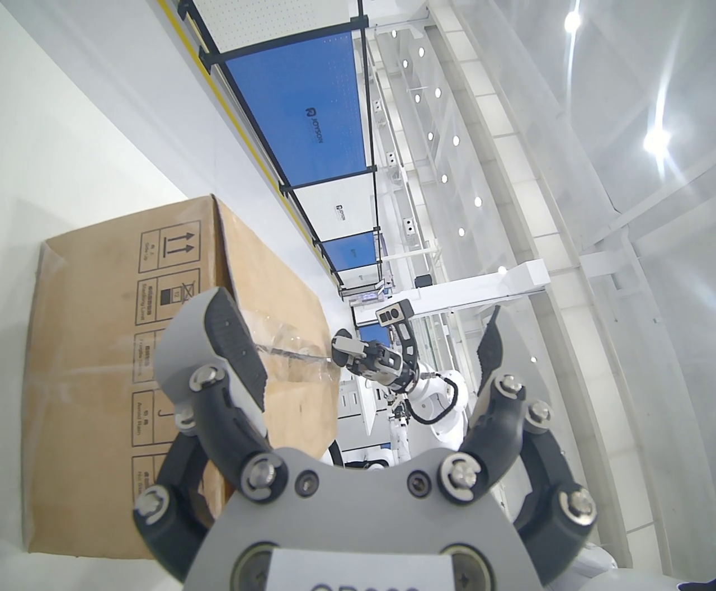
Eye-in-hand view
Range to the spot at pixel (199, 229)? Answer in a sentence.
The depth is 0.19 meters.
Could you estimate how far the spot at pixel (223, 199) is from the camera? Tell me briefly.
Close to 1.76 meters.
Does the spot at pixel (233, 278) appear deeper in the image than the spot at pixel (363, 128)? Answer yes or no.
no
